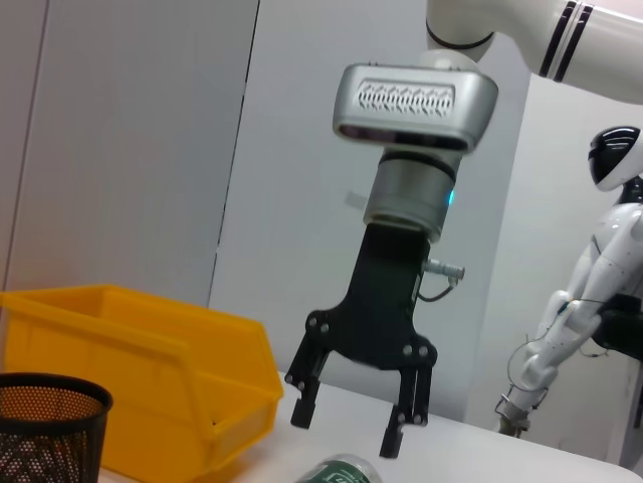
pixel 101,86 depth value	24 in.
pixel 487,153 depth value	32 in.
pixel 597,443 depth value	84 in.
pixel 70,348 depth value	19 in.
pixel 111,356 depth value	19 in.
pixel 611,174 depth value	75 in.
